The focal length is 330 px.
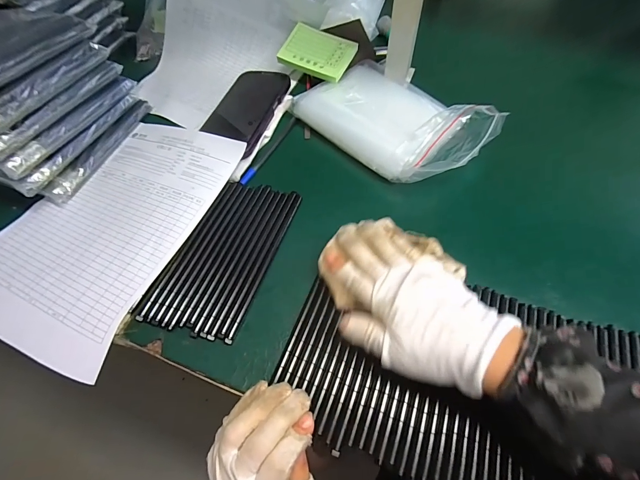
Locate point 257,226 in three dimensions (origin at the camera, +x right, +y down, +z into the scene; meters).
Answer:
(-0.068, -0.015, 0.362)

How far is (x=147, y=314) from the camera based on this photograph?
0.31 m

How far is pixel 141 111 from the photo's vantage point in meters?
0.48

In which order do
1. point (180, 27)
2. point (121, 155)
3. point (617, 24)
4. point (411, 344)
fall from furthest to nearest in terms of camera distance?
point (617, 24), point (180, 27), point (121, 155), point (411, 344)

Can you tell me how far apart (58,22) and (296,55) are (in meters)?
0.28

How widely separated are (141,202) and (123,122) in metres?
0.16

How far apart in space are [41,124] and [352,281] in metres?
0.38

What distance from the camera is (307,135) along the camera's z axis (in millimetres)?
441

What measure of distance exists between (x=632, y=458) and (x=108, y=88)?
0.59 metres

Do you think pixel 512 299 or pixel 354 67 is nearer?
pixel 512 299

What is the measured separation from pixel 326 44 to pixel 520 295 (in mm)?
411

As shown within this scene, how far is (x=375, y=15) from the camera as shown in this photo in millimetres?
532

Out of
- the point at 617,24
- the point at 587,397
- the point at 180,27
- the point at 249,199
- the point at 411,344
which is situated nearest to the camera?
the point at 587,397

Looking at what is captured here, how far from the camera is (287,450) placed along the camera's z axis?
233 millimetres

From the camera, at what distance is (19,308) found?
0.33 metres

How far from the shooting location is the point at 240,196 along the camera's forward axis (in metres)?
0.38

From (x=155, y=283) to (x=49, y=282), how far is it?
115 millimetres

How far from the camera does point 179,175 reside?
15.65 inches

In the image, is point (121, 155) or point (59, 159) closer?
point (59, 159)

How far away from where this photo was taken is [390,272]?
286mm

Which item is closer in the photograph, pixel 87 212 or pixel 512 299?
pixel 512 299

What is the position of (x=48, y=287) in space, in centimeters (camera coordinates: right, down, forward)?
(-27.3, 4.7, 33.7)

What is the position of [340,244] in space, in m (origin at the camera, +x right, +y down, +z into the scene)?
(0.019, 0.005, 0.316)
